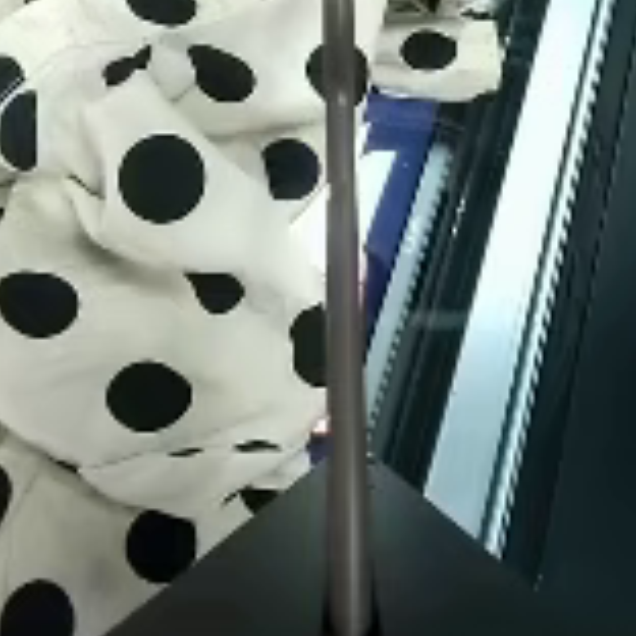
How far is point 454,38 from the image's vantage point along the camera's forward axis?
504 millimetres

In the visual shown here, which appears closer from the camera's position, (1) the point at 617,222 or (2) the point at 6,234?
(2) the point at 6,234

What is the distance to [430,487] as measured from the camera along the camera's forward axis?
40.6cm

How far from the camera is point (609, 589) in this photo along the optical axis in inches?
15.17

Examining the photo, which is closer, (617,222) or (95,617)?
(95,617)

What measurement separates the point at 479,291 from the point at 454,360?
41mm

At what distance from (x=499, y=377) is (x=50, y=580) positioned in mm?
212

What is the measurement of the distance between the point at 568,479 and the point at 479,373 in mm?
64

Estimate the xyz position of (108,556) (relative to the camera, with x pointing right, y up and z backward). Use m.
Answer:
(-0.073, -0.083, -0.341)

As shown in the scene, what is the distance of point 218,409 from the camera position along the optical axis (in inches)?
13.39

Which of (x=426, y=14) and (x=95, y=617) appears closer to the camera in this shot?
(x=95, y=617)

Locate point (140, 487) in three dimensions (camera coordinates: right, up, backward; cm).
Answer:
(-6.1, -5.8, -33.6)

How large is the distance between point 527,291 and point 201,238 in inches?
7.68

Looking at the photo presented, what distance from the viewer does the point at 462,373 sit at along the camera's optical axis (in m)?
0.438

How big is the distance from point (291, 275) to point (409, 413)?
102 millimetres

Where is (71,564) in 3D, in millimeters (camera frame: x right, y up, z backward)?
(-84, -85, -337)

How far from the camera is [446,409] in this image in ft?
1.399

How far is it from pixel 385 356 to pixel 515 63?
210 mm

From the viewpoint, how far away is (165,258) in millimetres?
333

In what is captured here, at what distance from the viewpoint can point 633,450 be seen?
41.6cm

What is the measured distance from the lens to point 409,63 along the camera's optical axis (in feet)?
1.630
